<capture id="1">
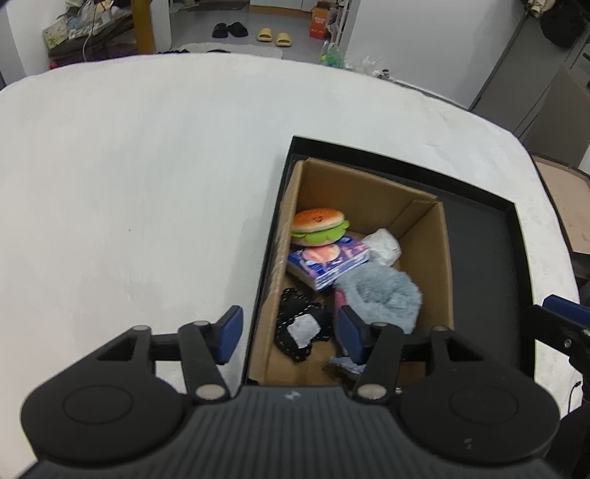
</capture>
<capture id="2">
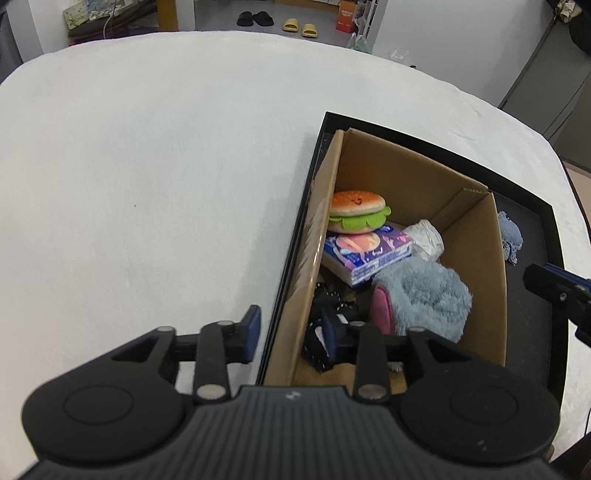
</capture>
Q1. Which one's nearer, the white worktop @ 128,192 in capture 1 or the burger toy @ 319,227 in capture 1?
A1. burger toy

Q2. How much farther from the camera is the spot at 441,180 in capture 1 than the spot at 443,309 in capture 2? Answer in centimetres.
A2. 20.6

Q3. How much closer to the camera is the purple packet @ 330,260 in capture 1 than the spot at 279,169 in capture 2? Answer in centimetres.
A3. 4.8

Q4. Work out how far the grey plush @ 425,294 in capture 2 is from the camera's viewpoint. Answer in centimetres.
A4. 17.4

